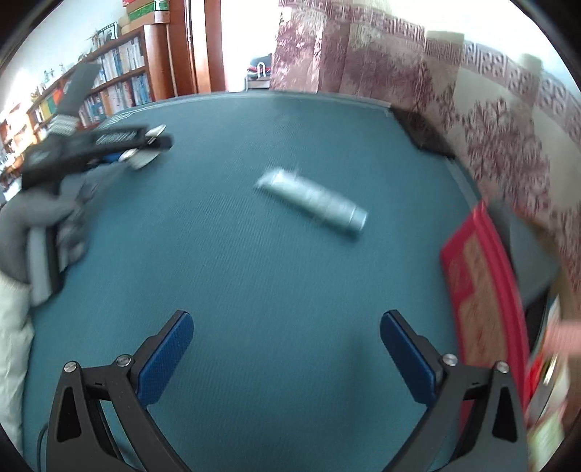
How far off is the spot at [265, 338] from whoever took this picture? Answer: 12.9 cm
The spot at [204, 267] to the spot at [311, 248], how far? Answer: 8.1 cm
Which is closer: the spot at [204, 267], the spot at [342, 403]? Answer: the spot at [342, 403]
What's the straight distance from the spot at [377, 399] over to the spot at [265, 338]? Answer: 8.2 cm
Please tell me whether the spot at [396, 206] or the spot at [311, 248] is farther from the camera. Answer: the spot at [396, 206]
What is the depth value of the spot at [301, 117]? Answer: 29.9 cm
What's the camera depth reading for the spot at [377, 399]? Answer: 10.5 cm
